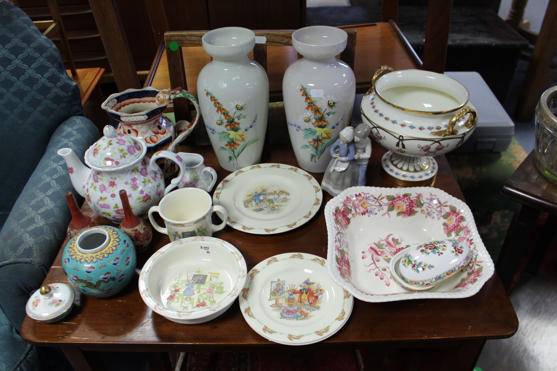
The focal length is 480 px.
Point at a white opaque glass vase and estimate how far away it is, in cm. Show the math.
Location: (318, 94)
Edge pixels: (312, 171), (322, 25)
Size in pixels = √((322 − 312)² + (171 − 25)²) = 146 px
Physical size ≈ 25.8 cm
Depth = focal length × physical size ÷ size in pixels = 480 × 25.8 ÷ 146 = 84.8 cm
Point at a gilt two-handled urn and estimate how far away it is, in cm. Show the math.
Location: (416, 121)
Edge pixels: (415, 70), (418, 184)
Size in pixels = √((418 − 415)² + (184 − 70)²) = 114 px
Physical size ≈ 20.3 cm
Depth = focal length × physical size ÷ size in pixels = 480 × 20.3 ÷ 114 = 85.5 cm
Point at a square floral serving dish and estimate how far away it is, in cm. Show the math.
Location: (395, 232)
Edge pixels: (328, 233), (485, 248)
Size in pixels = √((485 − 328)² + (248 − 233)²) = 158 px
Physical size ≈ 26.7 cm
Depth = focal length × physical size ÷ size in pixels = 480 × 26.7 ÷ 158 = 81.1 cm
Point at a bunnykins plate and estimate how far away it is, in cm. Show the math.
Location: (294, 299)
Edge pixels: (242, 289), (351, 311)
Size in pixels = √((351 − 242)² + (311 − 289)²) = 111 px
Physical size ≈ 16.9 cm
Depth = focal length × physical size ÷ size in pixels = 480 × 16.9 ÷ 111 = 73.1 cm
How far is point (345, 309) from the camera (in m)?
0.713
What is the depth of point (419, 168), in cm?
91.9
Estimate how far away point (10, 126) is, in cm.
98.6
